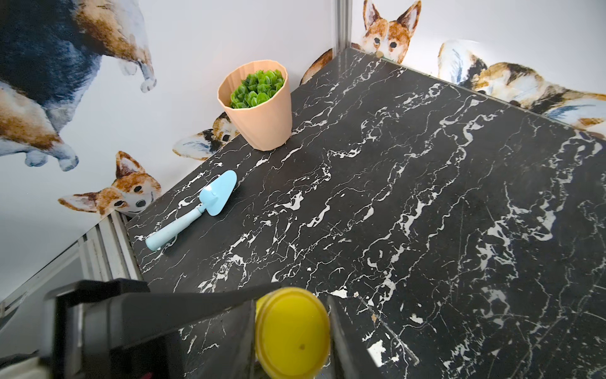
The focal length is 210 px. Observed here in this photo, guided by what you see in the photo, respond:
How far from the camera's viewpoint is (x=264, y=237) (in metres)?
0.37

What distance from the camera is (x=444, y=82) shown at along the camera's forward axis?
0.45m

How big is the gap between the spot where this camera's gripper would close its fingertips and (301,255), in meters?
0.25

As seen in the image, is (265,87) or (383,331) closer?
(383,331)

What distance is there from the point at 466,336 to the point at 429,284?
0.200 ft

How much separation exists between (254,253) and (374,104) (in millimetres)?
376

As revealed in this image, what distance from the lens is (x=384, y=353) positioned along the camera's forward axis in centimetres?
26.3

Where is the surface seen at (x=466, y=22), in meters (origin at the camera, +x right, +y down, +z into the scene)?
(0.330, -0.302, 0.407)

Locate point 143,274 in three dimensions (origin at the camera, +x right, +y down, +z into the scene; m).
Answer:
(-0.272, 0.139, 0.383)

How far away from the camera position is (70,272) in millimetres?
412

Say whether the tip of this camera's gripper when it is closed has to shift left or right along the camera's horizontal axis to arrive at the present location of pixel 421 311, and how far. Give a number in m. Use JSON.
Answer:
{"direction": "right", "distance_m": 0.164}

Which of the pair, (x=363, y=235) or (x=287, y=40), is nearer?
(x=363, y=235)

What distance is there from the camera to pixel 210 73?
0.44 meters

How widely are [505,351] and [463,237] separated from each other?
4.90 inches

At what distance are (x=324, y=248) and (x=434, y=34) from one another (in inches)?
19.11

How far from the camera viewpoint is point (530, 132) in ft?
1.19

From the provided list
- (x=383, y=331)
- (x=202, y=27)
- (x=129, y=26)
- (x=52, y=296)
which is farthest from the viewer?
(x=202, y=27)

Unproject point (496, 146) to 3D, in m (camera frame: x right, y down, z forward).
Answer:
(0.344, -0.072, 0.361)

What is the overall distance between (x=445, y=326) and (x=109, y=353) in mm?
331

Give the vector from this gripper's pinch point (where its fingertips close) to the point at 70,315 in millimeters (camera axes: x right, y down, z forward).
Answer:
(-98, -1, -3)

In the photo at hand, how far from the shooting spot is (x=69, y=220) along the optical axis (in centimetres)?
42.6

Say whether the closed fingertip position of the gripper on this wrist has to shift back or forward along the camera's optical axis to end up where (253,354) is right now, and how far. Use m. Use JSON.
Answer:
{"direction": "back", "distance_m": 0.024}

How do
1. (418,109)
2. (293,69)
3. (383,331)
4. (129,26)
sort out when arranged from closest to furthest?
(383,331) → (129,26) → (418,109) → (293,69)

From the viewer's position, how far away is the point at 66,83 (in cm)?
32.1

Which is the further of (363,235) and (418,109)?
(418,109)

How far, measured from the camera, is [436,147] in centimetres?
38.0

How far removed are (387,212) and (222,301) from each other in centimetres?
30.0
